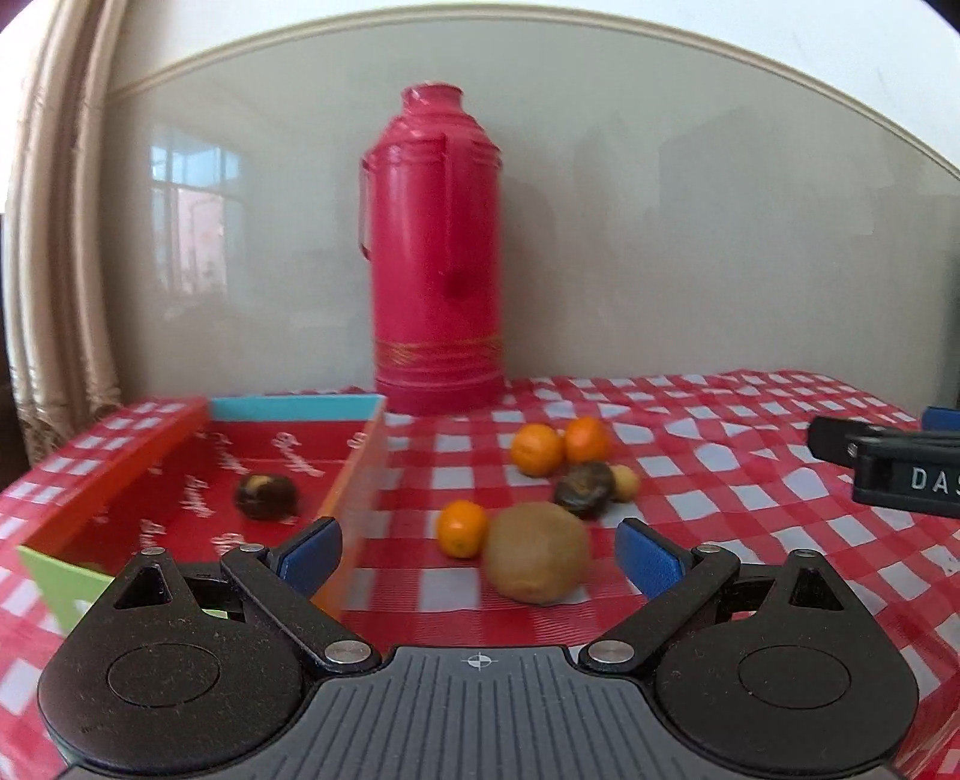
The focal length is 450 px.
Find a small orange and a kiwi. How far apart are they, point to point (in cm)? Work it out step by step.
Small orange: at (461, 524), depth ≈ 21.9 cm
Kiwi: at (538, 548), depth ≈ 18.2 cm
Gap in the image plane ≈ 3.4 cm
Depth gap = 21.9 - 18.2 = 3.7 cm
Total distance = sqrt(gap in the image plane^2 + depth gap^2) = sqrt(3.4^2 + 3.7^2) = 5.0 cm
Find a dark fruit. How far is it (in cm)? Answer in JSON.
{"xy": [264, 497], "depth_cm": 23.5}
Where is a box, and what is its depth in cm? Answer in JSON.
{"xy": [155, 475], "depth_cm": 23.9}
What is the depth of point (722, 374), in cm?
57.2
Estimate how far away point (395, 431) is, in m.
0.389
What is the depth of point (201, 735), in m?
0.036
